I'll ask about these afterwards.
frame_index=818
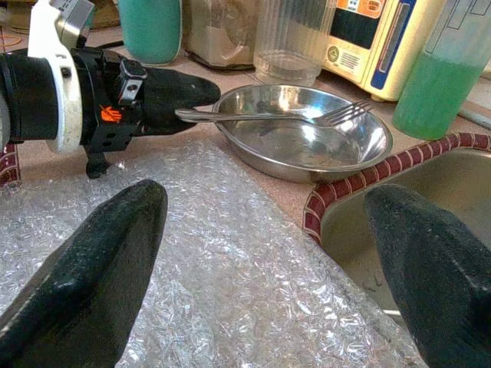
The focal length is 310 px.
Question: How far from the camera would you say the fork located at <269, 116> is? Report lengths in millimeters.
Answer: Approximately 299 mm.

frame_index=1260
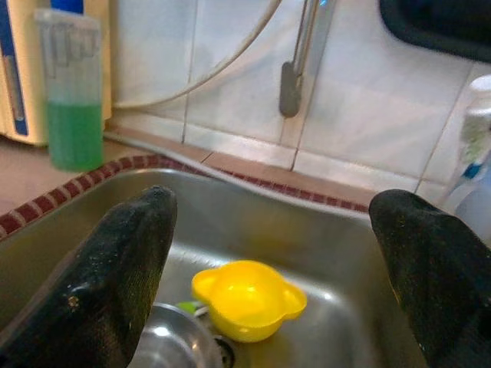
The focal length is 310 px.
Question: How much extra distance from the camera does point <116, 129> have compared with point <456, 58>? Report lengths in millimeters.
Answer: It's 115 mm farther away.

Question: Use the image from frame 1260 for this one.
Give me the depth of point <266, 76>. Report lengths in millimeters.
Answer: Estimated at 450 mm.

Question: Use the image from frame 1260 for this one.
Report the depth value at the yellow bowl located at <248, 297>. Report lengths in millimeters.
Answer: 402 mm from the camera.

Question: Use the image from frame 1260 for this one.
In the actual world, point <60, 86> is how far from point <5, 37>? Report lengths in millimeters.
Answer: Close to 73 mm.

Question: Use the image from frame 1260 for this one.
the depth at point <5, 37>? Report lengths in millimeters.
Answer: Depth: 318 mm.

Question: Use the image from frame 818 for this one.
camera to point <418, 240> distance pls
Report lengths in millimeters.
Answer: Maybe 71 mm.

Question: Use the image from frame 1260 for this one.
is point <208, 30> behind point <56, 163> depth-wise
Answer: yes

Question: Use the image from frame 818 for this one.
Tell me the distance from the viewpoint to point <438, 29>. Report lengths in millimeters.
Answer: Close to 286 mm.

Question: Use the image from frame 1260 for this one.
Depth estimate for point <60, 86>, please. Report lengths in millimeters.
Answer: Maybe 323 mm.

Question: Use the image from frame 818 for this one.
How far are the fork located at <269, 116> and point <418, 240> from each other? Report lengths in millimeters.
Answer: Around 241 mm, point to point.

